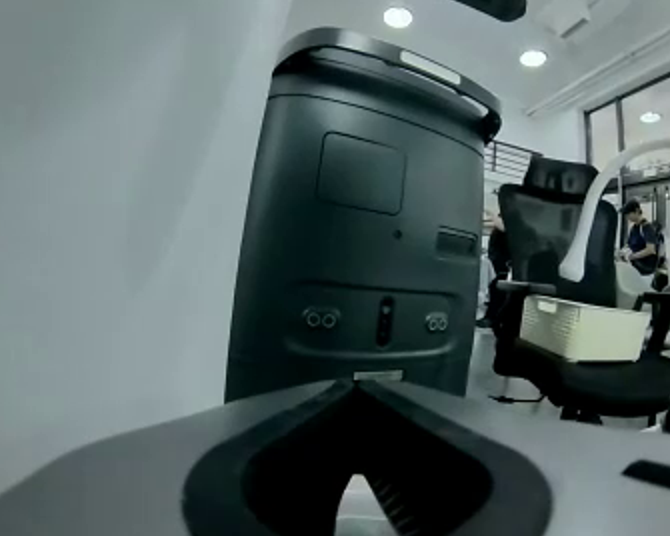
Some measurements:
please estimate depth for the spot at pixel (515,233)
[centimetres] A rough figure will do.
=> 96 centimeters
Find the distance between the spot at pixel (579,99) and the camera. [centimetres] A rough figure will do.
=> 410 centimeters
What's the spatial distance between the spot at pixel (313,121) and the spot at pixel (579,99) in centimetres? A rough figure will do.
=> 650 centimeters
Is the spot at pixel (313,121) in excess of 100 centimeters from the lens? True or false?
=> false
How far is it from the spot at pixel (331,5) over to the spot at pixel (249,385) in centimetres? A rough figure will do.
=> 567 centimeters
